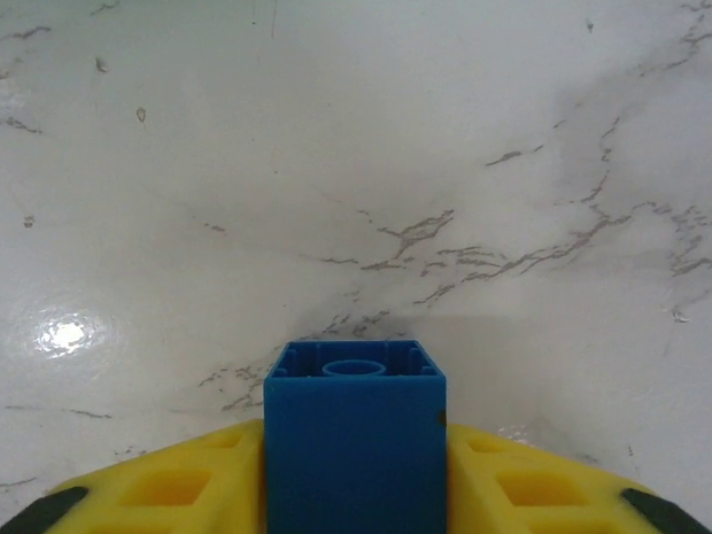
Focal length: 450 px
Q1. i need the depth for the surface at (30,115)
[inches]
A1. Roughly 4.1 in

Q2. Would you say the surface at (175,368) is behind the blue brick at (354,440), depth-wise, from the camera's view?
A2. Yes

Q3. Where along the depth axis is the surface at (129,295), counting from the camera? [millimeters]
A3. Roughly 107 mm

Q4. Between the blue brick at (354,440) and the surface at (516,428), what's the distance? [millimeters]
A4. Roughly 52 mm

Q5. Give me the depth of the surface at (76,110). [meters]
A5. Roughly 0.105 m

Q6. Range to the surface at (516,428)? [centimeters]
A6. Roughly 11.0 cm

